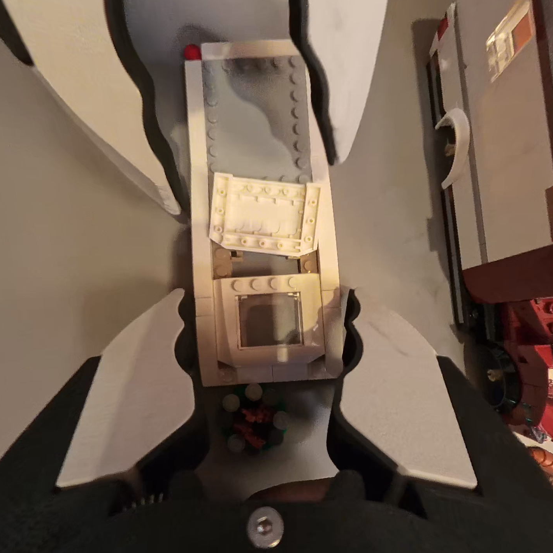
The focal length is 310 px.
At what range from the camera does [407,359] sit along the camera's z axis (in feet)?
0.28

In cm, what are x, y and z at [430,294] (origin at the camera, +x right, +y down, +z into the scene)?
(7.5, 1.0, 15.3)

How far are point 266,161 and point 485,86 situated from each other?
89mm

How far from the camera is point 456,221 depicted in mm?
152

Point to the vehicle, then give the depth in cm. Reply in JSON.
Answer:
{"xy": [505, 139], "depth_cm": 11.9}

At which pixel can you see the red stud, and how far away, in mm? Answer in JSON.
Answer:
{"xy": [192, 52], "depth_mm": 159}

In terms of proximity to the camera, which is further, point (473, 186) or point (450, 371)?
point (473, 186)

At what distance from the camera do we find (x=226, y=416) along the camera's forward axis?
0.14 meters

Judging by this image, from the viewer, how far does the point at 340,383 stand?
3.10 inches

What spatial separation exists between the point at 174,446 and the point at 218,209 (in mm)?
102

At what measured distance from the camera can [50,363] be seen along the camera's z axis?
14.4cm

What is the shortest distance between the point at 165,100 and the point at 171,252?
76 millimetres

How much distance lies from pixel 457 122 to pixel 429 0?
81mm

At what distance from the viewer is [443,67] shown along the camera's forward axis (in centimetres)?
15.5

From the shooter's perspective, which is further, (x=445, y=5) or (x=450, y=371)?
(x=445, y=5)

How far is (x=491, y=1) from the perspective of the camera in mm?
125

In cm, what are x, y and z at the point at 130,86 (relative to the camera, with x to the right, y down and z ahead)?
(-4.0, -5.2, 9.3)

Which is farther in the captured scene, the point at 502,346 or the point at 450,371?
the point at 502,346

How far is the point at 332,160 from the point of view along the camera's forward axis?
4.88 inches
